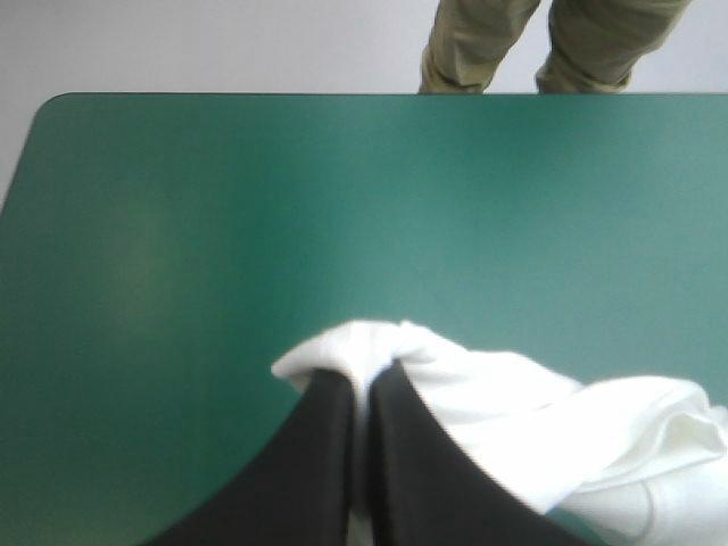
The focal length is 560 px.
> From this vantage point, how far off is the surface at column 646, row 138?
1. 106.5 centimetres 2. 54.6 centimetres 3. 207.7 centimetres
2. 54.6 centimetres
> Find the real distance, not the image one, between the surface at column 211, row 51 and the surface at column 324, row 46.
1. 55.6 centimetres 2. 35.1 centimetres
2. 35.1 centimetres
> Can you tell how far the surface at column 22, row 403 is from the camera?
1. 41.6 centimetres 2. 11.7 centimetres 3. 78.5 centimetres 4. 22.0 centimetres
1. 41.6 centimetres
> The surface at column 114, row 398 from the surface at column 82, row 452, distance?
1. 4.0 centimetres 2. 8.7 centimetres
1. 4.0 centimetres
> Distance of the surface at column 324, row 46 from camera < 400 centimetres?
1. No 2. Yes
2. Yes
> Which of the surface at column 88, row 487 or the surface at column 211, row 51 is the shorter distance from the camera?
1. the surface at column 211, row 51 2. the surface at column 88, row 487
2. the surface at column 88, row 487
> How far does the camera sit from the surface at column 82, row 452?
1. 19.6 centimetres 2. 40.0 centimetres
2. 40.0 centimetres
> how far is it the surface at column 88, row 487 to the surface at column 646, row 138
1. 55.7 centimetres 2. 31.9 centimetres 3. 18.3 centimetres
1. 55.7 centimetres
